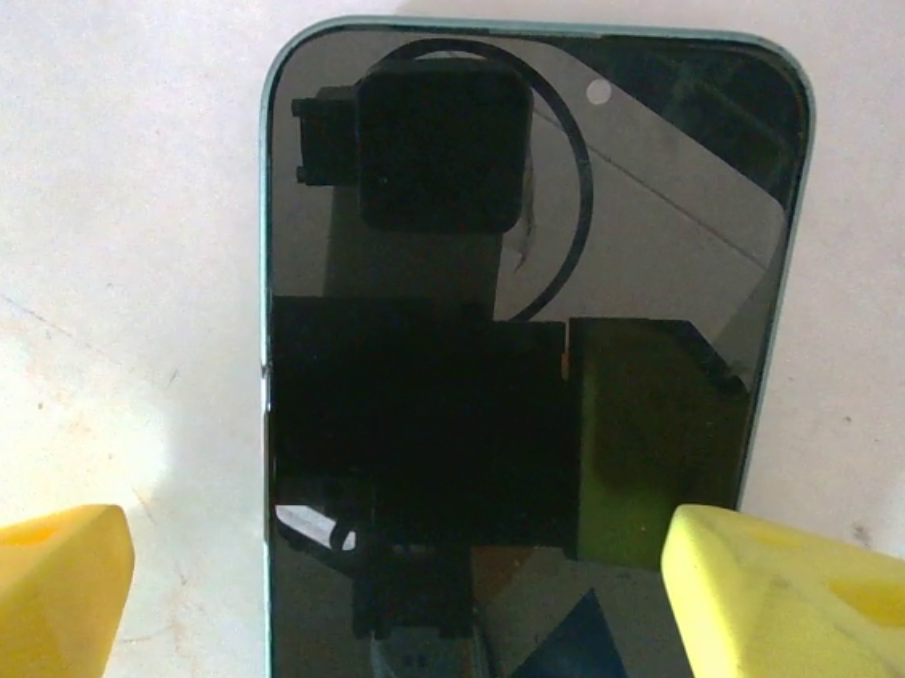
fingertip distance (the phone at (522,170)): 5.7 cm
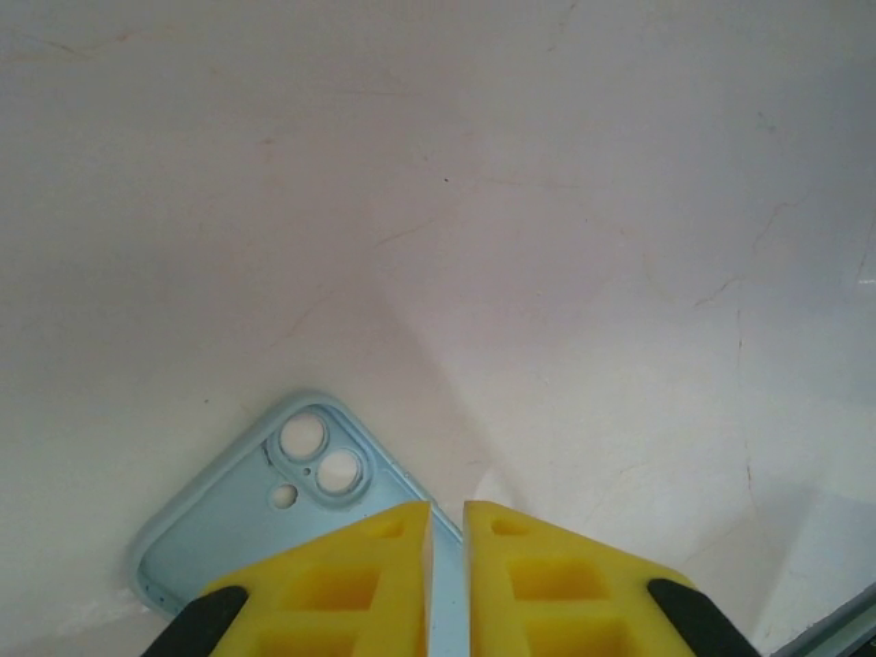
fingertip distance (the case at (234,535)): 9.4 cm
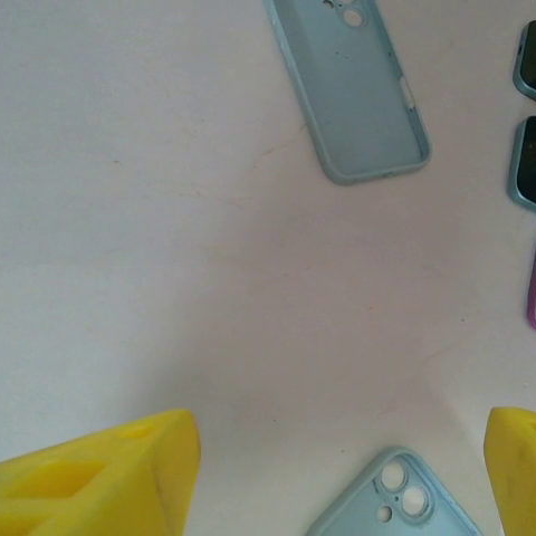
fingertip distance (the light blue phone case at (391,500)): 16.0 cm
